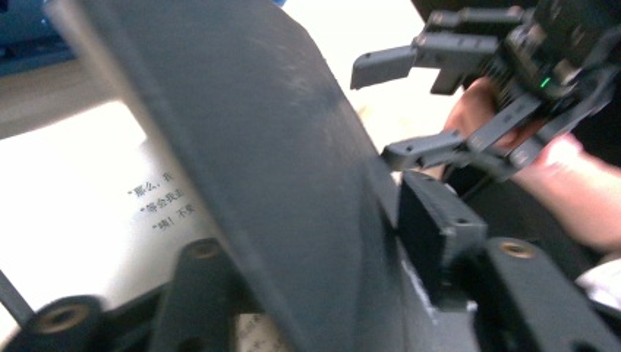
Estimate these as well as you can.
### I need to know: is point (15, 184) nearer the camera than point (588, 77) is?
yes

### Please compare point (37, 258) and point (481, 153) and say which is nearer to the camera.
point (37, 258)

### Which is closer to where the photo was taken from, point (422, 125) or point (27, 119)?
point (27, 119)

